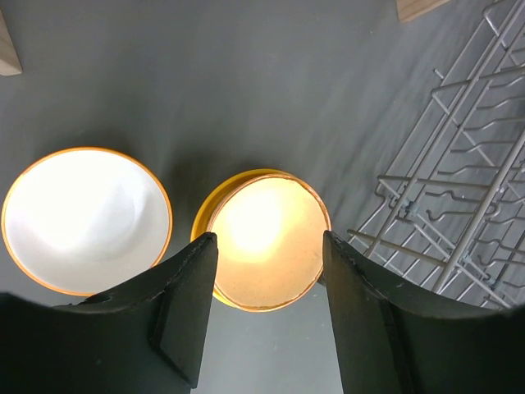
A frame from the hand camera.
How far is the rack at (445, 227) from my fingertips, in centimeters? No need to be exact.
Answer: 36 cm
